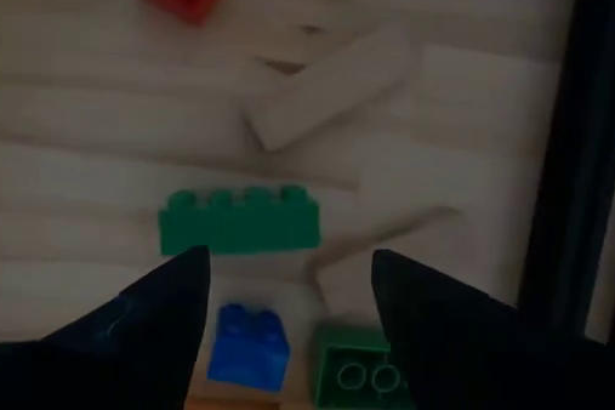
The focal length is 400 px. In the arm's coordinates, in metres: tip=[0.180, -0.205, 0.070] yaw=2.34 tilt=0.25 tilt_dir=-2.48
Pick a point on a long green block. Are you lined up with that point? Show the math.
Long green block: pixel (239, 221)
Spot straight below the gripper: (280, 225)
Gap right in the picture ≈ -0.017 m
Gap up in the picture ≈ 0.001 m
Picture right, in the arm's axes = (cos(yaw), sin(yaw)) = (cos(2.34), sin(2.34)) = (-0.696, 0.718)
Picture up, in the arm's axes = (-sin(yaw), cos(yaw)) = (-0.718, -0.696)
Move = gap right × picture right + gap up × picture up = -0.017 × (-0.696, 0.718) + 0.001 × (-0.718, -0.696) = (0.011, -0.013) m
New position = tip + move = (0.180, -0.205) + (0.011, -0.013) = (0.191, -0.218) m
Distance to move = √(0.011² + (-0.013)²) = 0.017 m
Lined up (within 0.02 m)? 0.017 < 0.02, so yes
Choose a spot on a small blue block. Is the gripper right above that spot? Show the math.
Small blue block: pixel (245, 345)
Spot straight below the gripper: (280, 225)
Gap right in the picture ≈ -0.015 m
Gap up in the picture ≈ -0.051 m
Picture right, in the arm's axes = (cos(yaw), sin(yaw)) = (cos(2.34), sin(2.34)) = (-0.696, 0.718)
Picture up, in the arm's axes = (-sin(yaw), cos(yaw)) = (-0.718, -0.696)
Move = gap right × picture right + gap up × picture up = -0.015 × (-0.696, 0.718) + (-0.051) × (-0.718, -0.696) = (0.047, 0.025) m
New position = tip + move = (0.180, -0.205) + (0.047, 0.025) = (0.227, -0.180) m
Distance to move = √(0.047² + 0.025²) = 0.053 m
Lined up (within 0.02 m)? 0.053 ≥ 0.02, so no
